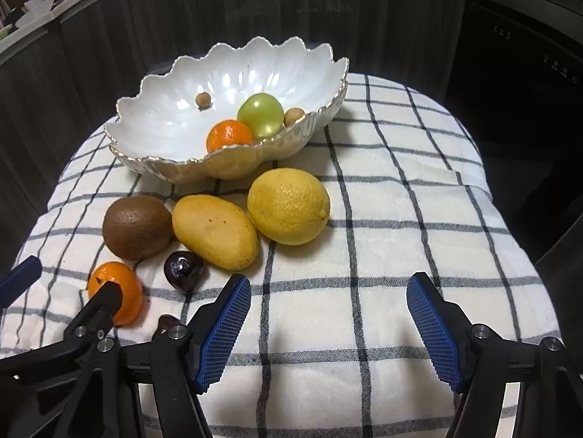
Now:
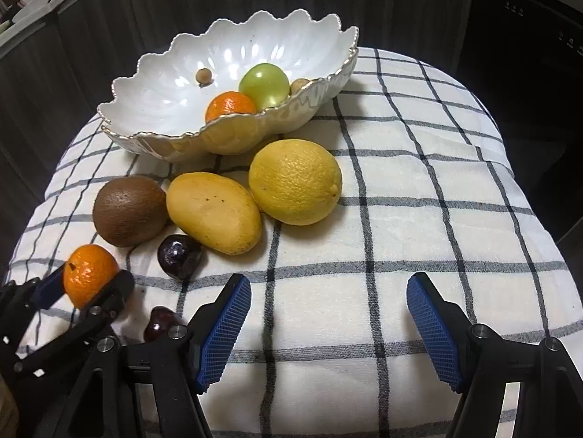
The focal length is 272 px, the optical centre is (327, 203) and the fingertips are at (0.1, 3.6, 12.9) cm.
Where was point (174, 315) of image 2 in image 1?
[180, 322]
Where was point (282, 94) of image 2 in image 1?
[277, 123]
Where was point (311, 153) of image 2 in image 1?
[303, 182]
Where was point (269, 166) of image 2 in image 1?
[266, 193]
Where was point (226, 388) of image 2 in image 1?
[225, 388]
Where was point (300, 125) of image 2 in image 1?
[293, 152]
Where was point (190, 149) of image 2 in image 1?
[193, 173]
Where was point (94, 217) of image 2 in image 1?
[104, 232]
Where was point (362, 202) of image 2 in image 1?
[348, 225]
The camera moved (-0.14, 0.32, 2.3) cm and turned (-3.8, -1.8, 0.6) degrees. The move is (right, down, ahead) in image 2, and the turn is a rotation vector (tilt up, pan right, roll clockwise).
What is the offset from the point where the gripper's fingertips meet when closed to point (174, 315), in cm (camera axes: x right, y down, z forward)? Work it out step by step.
In image 1: (180, 322)
Lens distortion: noticeable, but triangulation still works here
Without the rotation = (180, 322) rotated by (3.8, 1.8, -0.6) degrees = (196, 301)
Parallax in x = 196 - 174 = 22 px
Pixels from centre = 196 - 327 = -131 px
Depth = (focal length * move right - pixels from centre * move ahead) / parallax = (272 * (-0.14) - (-131) * 2.3) / 22 = (-38.08 - (-301.3)) / 22 = 263.22 / 22 = 12.0 cm
Right of the camera ~ -8.2 cm
Down from the camera ~ 5.9 cm
Offset = (right, down, depth) - fingertips = (-8.2, 5.9, 12.0) - (0.1, 3.6, 12.9) = (-8.3, 2.3, -0.9) cm
Is that point where the fingertips would close? no
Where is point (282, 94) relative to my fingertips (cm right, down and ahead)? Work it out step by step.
In image 1: (277, 123)
Lens distortion: too large to triangulate
Depth ~ 23.3 cm
Right of the camera ~ -4.2 cm
Down from the camera ~ -10.1 cm
Offset = (right, down, depth) - fingertips = (-4.2, -10.1, 23.3) - (0.1, 3.6, 12.9) = (-4.3, -13.7, 10.4) cm
Is that point where the fingertips would close? no
